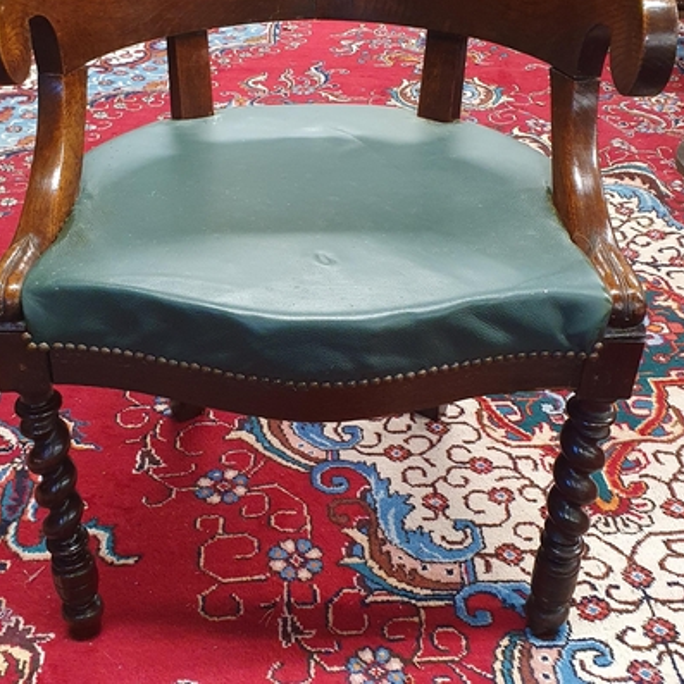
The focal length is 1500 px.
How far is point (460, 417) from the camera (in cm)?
186.5
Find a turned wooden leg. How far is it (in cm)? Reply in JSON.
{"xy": [578, 478], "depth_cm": 140.8}
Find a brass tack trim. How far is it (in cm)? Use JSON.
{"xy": [317, 383], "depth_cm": 129.9}
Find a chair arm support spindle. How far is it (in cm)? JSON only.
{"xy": [588, 193], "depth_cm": 138.6}
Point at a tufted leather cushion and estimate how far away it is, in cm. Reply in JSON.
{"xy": [314, 245], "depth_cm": 135.4}
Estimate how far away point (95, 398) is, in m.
1.888
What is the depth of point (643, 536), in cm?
167.1
